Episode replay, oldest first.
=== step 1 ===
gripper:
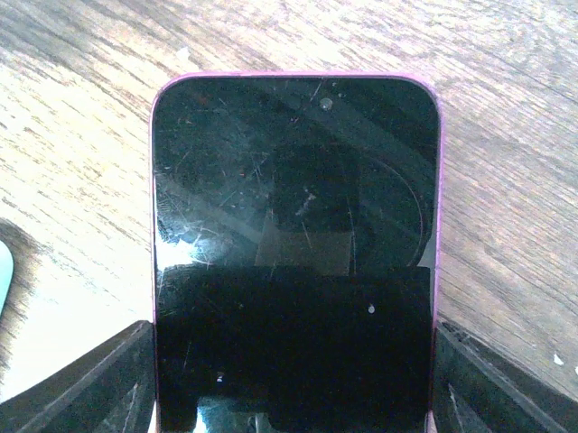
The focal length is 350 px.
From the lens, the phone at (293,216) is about 9 cm away.
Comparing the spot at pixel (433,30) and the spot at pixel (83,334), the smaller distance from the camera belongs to the spot at pixel (83,334).
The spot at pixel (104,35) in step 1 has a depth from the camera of 15 cm.
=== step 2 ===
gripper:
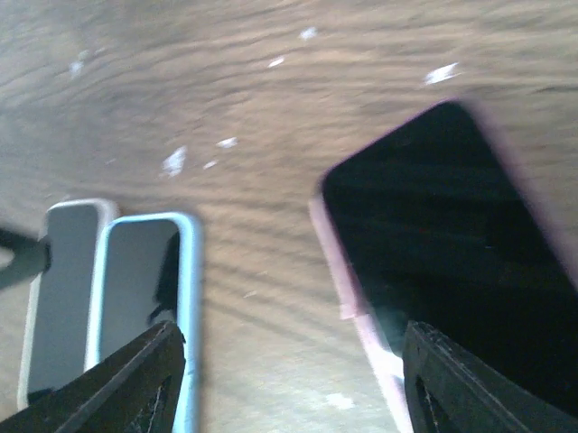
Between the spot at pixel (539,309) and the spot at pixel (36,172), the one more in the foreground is the spot at pixel (539,309).
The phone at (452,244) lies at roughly 13 cm from the camera.
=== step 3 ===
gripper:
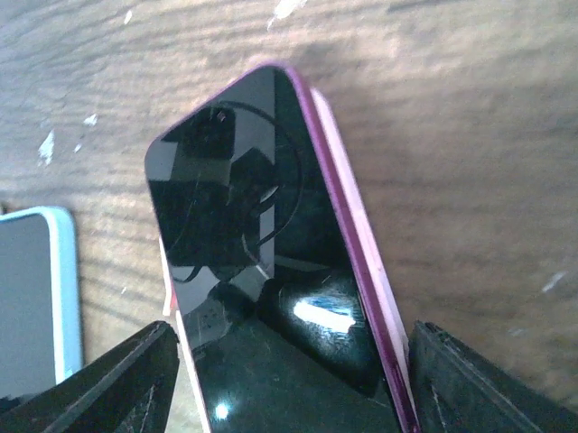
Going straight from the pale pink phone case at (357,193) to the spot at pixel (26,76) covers 23 cm.
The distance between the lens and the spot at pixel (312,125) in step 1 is 9 cm.
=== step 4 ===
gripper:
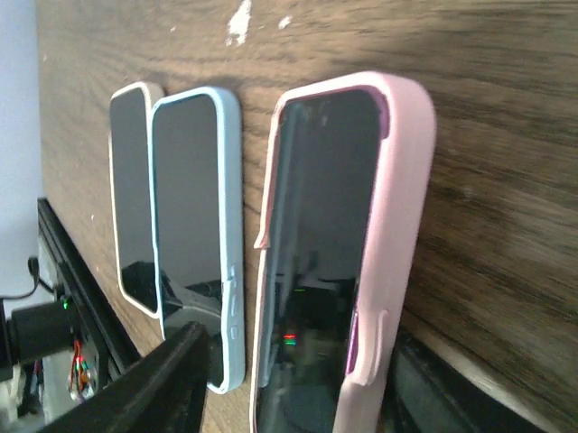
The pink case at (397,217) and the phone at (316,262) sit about 4 cm from each other.
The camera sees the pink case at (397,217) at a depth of 8 cm.
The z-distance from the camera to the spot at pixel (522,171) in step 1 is 15 cm.
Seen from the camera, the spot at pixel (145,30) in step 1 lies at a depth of 15 cm.
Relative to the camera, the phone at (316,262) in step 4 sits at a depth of 11 cm.
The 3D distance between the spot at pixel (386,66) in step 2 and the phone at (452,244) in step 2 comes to 9 cm.
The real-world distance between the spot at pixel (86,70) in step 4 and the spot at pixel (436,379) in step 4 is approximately 39 cm.
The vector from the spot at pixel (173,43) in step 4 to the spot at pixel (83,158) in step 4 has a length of 23 cm.
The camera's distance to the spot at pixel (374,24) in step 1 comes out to 16 cm.
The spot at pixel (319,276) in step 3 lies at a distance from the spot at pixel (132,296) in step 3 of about 11 cm.
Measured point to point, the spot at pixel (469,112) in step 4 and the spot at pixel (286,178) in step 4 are 6 cm apart.
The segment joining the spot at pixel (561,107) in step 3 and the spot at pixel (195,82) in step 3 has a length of 12 cm.
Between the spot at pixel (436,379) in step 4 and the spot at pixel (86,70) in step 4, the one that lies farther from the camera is the spot at pixel (86,70) in step 4.
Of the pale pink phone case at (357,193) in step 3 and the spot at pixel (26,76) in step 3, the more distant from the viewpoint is the spot at pixel (26,76) in step 3.
